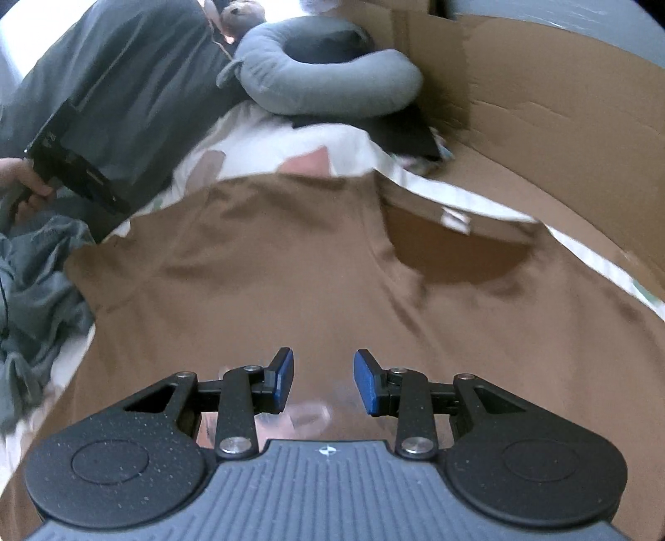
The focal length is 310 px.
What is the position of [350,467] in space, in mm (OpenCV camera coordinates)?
(4, 34, 50)

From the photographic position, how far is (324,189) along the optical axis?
0.308 meters

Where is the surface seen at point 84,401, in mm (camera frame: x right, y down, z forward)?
(-243, 118, 220)

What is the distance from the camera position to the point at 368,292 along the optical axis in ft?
0.790

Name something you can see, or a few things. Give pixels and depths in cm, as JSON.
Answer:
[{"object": "brown T-shirt", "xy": [291, 291], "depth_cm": 26.1}]

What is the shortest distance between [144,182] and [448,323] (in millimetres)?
485

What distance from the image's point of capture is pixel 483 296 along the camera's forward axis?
218 millimetres

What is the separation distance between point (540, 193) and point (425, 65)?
0.799ft

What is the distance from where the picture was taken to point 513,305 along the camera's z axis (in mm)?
205

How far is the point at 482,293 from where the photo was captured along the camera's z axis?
219 mm

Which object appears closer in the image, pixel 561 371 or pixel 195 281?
pixel 561 371

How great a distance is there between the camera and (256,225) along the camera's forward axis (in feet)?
1.022

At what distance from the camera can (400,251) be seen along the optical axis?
0.261m

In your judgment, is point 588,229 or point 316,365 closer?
point 316,365

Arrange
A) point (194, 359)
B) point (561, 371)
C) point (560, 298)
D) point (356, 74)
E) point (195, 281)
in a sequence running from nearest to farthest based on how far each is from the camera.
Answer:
point (561, 371), point (560, 298), point (194, 359), point (195, 281), point (356, 74)

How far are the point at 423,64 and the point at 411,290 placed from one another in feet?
1.164

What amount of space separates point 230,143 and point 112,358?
33.0cm

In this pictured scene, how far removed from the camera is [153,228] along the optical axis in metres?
0.362
